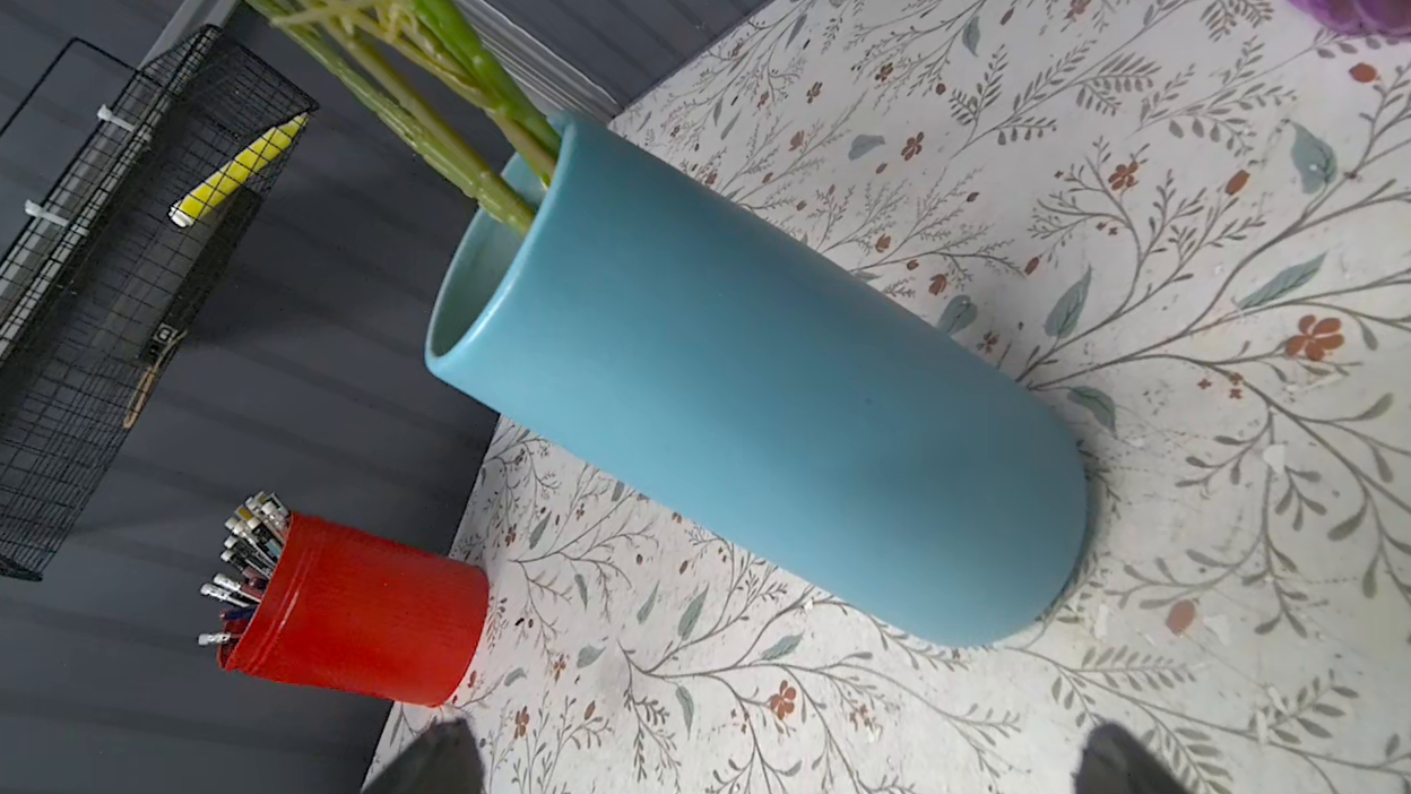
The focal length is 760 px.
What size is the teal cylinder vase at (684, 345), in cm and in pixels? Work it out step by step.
True size ≈ 21.8 cm
Opposite edges: (472, 224), (1072, 567)
Size in pixels = √((1072 − 472)² + (567 − 224)²) = 691 px
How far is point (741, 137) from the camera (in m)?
0.624
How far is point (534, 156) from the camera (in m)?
0.181
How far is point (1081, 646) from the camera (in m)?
0.260
